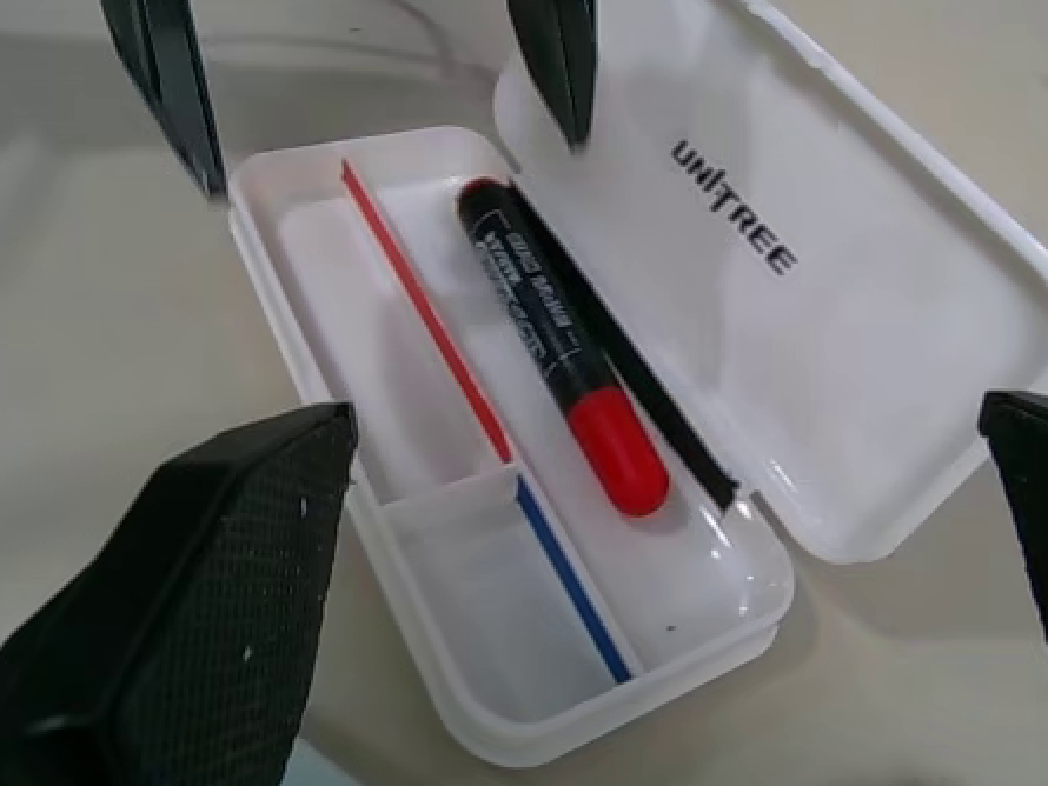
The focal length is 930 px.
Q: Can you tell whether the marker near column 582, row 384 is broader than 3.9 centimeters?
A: no
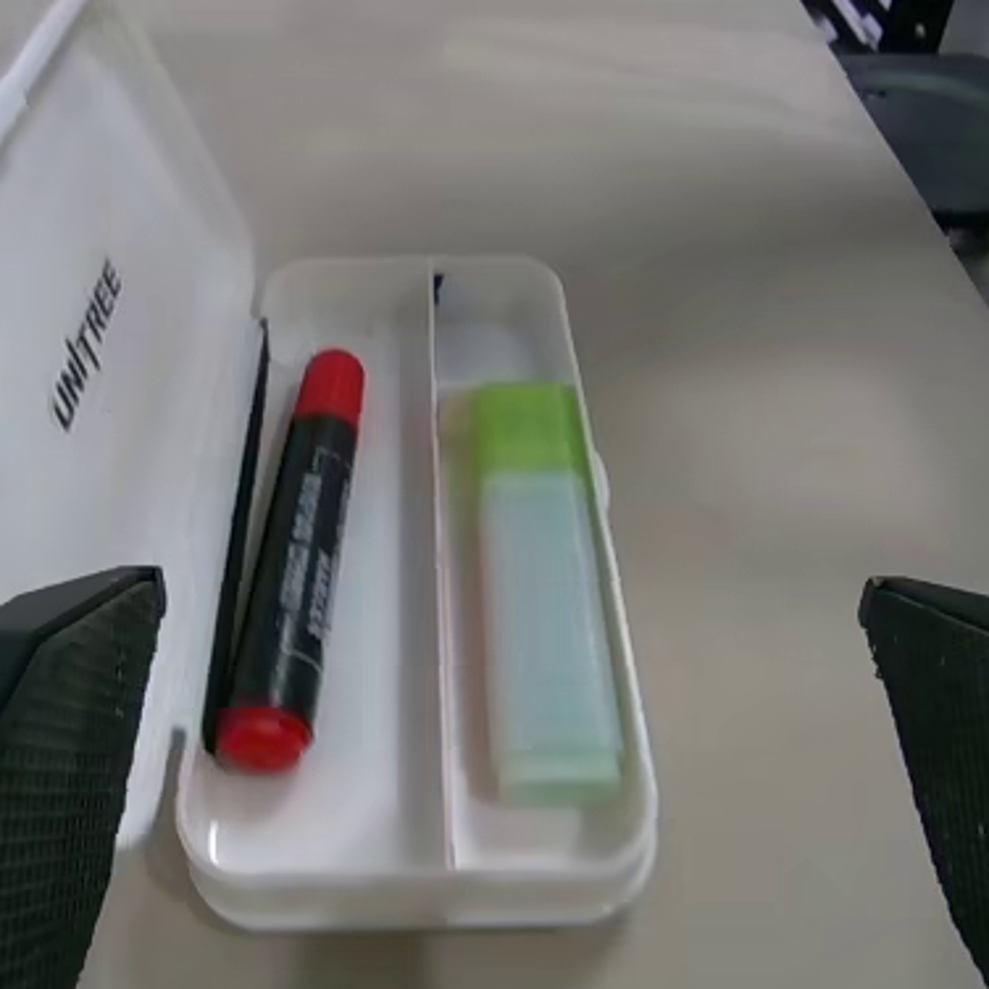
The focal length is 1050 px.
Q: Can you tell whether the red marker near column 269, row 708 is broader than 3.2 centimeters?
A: no
